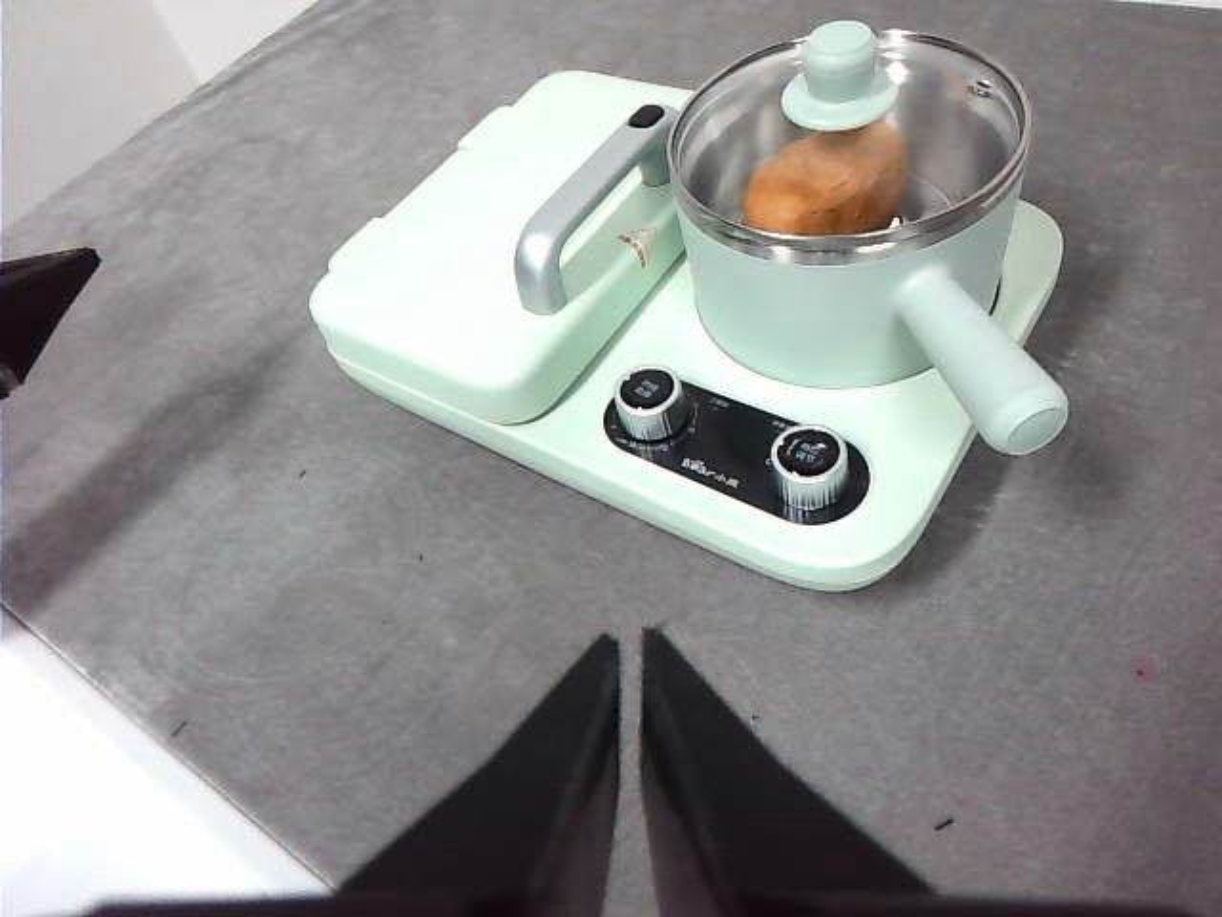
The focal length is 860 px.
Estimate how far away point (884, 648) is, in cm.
39.0
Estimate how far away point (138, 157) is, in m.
0.807
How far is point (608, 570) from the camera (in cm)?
44.3
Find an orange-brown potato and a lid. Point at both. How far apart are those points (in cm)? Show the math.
Orange-brown potato: at (833, 180), depth ~ 38.2 cm
Lid: at (961, 113), depth ~ 39.3 cm
Gap in the image plane ~ 6.9 cm
Depth gap = 39.3 - 38.2 = 1.1 cm
Distance = sqrt(gap in the image plane**2 + depth gap**2) = sqrt(6.9**2 + 1.1**2) = 7.0 cm
